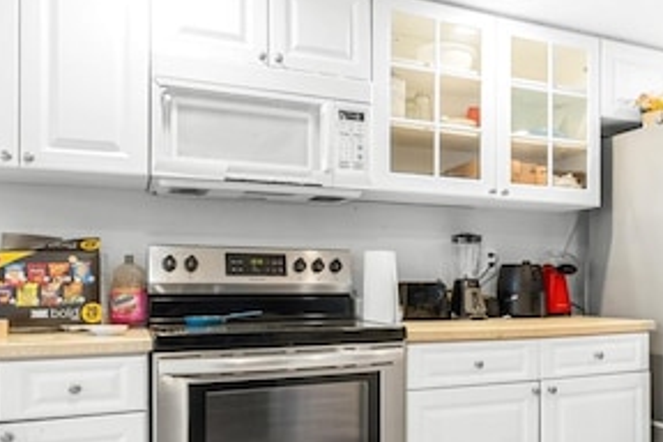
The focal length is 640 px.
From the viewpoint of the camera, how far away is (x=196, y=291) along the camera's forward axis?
2482 mm

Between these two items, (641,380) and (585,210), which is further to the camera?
(585,210)

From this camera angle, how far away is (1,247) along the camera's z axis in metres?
2.51

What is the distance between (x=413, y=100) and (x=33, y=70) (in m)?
1.38

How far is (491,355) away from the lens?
2330mm

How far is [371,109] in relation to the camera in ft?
8.61

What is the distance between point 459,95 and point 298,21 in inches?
30.5

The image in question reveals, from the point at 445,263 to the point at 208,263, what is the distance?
45.1 inches

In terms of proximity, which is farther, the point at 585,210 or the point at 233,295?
the point at 585,210

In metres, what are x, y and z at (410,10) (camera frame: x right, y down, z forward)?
(0.35, -0.86, 2.75)

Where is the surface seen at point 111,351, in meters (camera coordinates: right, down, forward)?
(-0.62, 0.39, 1.94)

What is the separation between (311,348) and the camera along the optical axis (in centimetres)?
208

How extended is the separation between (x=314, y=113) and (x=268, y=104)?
0.58 ft

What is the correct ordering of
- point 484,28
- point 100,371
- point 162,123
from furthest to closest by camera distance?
point 484,28 → point 162,123 → point 100,371

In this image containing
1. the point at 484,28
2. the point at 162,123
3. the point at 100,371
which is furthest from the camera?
the point at 484,28

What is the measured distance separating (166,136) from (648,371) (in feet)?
7.08

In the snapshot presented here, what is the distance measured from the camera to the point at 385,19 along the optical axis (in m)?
2.70

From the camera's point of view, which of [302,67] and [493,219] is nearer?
[302,67]

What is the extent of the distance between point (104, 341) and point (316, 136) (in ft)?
3.60

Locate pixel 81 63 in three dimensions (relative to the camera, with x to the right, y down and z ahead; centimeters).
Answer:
(-81, -51, 238)

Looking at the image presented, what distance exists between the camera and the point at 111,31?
2.41 meters

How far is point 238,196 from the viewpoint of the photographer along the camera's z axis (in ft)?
8.96

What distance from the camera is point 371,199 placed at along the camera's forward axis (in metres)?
2.89
